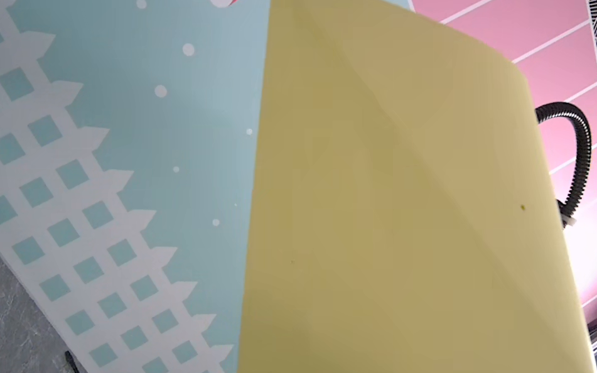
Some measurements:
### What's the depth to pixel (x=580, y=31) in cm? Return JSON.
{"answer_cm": 69.6}

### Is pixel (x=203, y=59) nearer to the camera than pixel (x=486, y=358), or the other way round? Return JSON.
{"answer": "pixel (x=486, y=358)"}

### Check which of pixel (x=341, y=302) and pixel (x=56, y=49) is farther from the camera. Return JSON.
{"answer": "pixel (x=56, y=49)"}

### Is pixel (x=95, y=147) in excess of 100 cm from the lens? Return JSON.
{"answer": false}

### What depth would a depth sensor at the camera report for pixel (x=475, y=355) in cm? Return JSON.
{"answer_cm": 10.6}

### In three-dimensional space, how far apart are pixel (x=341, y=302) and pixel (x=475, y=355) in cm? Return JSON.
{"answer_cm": 3.8}

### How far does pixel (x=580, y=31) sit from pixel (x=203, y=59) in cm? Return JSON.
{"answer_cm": 62.6}

